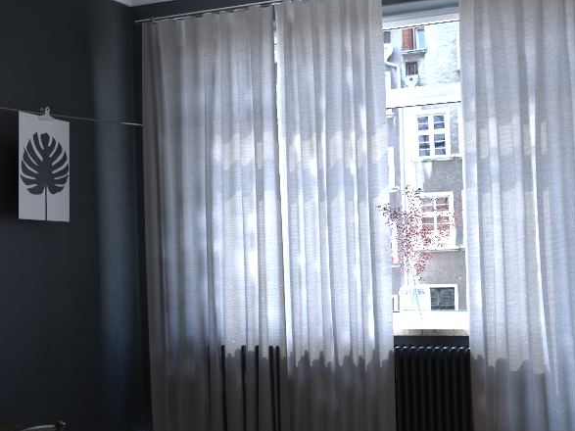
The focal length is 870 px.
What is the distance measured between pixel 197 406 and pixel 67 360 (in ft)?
2.71

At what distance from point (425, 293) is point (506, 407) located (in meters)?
0.79

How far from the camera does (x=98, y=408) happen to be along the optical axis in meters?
5.33

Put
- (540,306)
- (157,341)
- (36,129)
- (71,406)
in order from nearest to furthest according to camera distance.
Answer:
(540,306)
(36,129)
(71,406)
(157,341)

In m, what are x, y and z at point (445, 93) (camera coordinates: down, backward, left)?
(-0.72, -5.10, -0.93)

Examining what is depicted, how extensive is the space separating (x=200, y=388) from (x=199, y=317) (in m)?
0.43

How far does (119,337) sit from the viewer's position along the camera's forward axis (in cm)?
556

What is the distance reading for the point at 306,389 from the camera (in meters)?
5.05

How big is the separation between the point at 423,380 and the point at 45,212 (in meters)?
2.27

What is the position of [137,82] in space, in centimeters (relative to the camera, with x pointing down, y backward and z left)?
(-87, -579, 98)

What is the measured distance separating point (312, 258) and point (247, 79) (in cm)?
116

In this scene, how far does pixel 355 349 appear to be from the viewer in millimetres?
4876

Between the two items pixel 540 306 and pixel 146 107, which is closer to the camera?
pixel 540 306

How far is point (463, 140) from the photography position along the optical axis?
4.68 metres

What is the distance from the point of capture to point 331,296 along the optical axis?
4945mm

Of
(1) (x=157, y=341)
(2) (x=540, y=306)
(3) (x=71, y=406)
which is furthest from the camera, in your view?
(1) (x=157, y=341)

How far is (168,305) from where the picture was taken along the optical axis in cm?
550

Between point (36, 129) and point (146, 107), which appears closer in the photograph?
point (36, 129)

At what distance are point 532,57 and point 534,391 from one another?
5.77 ft

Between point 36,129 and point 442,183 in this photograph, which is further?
point 442,183

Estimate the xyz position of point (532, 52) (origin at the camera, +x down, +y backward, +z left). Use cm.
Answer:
(-86, -453, -130)

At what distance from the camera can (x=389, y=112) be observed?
5.27 m

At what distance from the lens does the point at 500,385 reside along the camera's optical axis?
457cm
